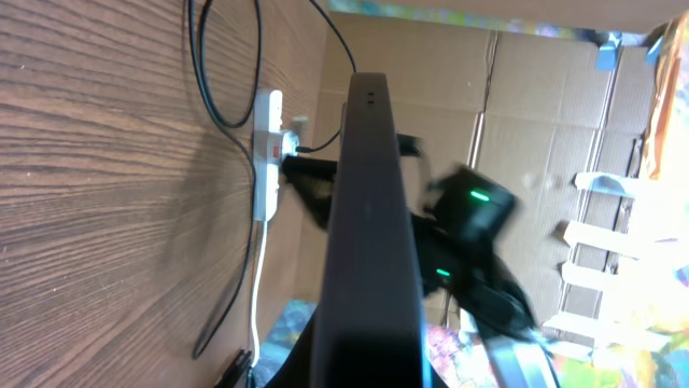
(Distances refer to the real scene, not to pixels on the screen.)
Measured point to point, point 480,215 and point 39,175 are 33 centimetres apart.
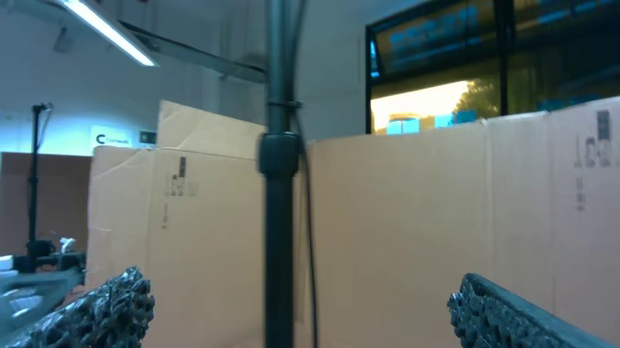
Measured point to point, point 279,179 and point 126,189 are 83 centimetres apart.
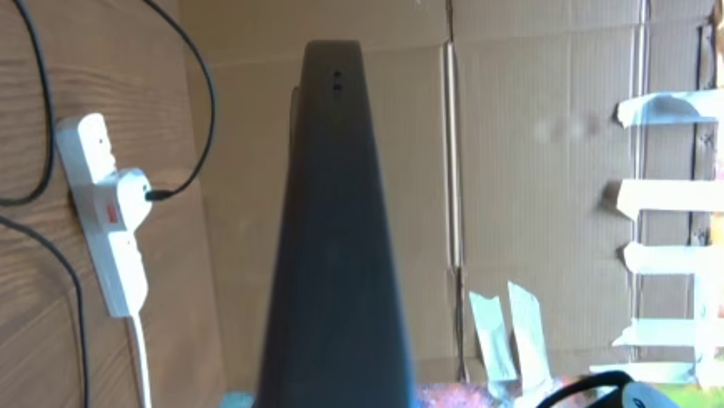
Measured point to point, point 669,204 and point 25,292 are 99 centimetres apart.
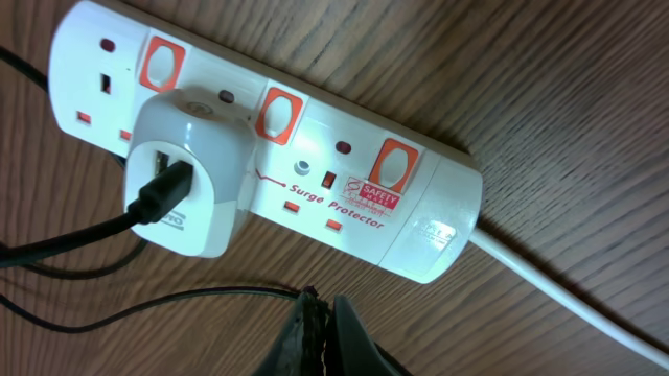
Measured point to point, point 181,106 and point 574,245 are 20 centimetres apart.
